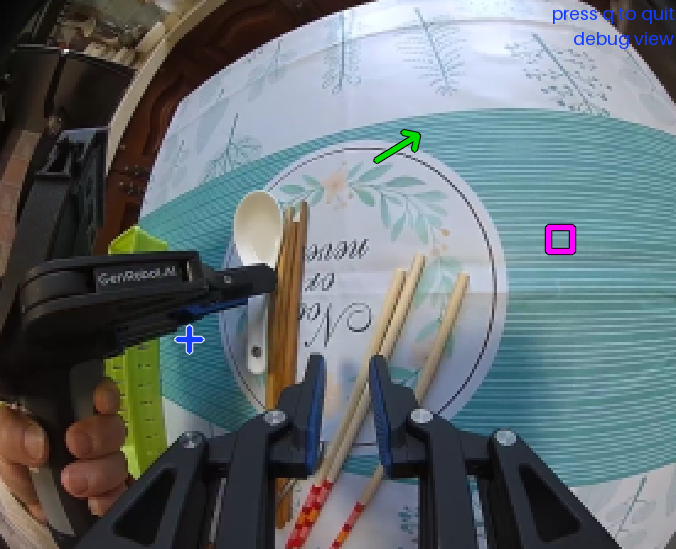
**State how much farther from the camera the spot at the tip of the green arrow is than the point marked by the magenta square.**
Measured from the camera, the spot at the tip of the green arrow sits behind the point marked by the magenta square by 0.047m.

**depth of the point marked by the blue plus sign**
The point marked by the blue plus sign sits 0.230m from the camera.

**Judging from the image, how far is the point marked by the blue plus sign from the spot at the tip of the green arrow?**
The estimated distance from the spot at the tip of the green arrow to the point marked by the blue plus sign is 0.249m.

